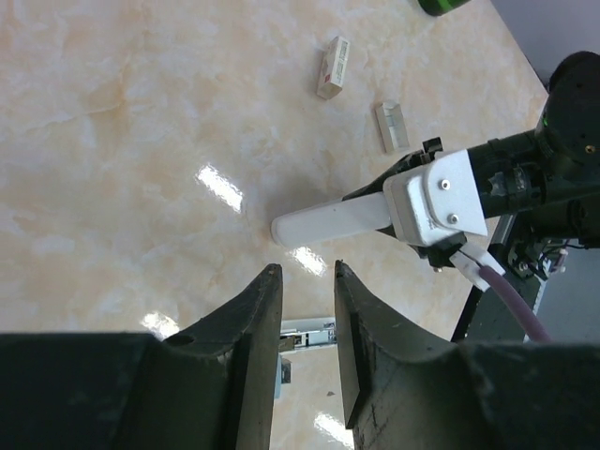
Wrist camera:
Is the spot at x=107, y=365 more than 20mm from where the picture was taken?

yep

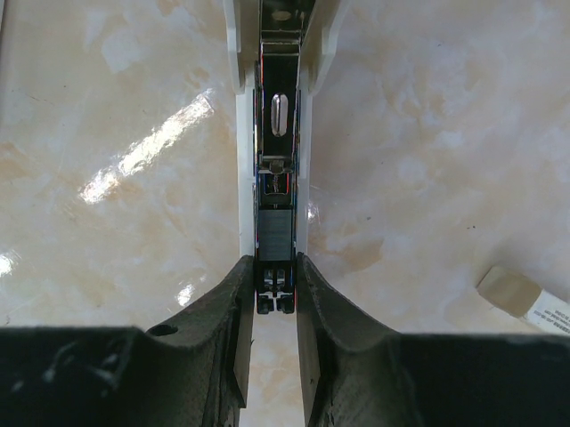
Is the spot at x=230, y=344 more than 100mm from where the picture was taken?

nope

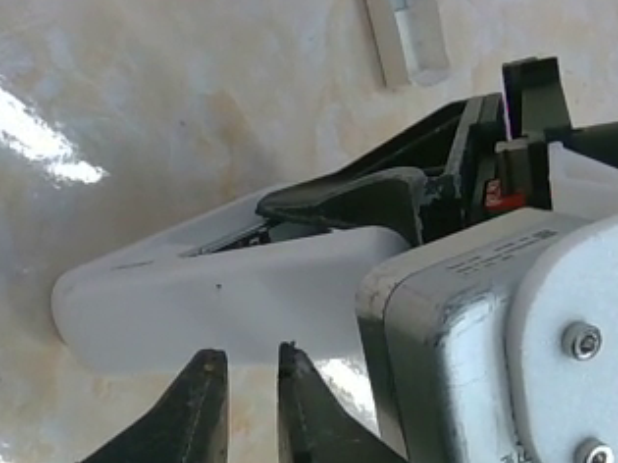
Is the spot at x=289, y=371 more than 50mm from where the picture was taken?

yep

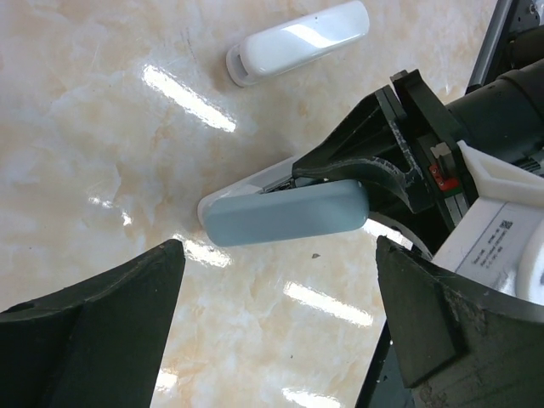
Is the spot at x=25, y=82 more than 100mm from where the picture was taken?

yep

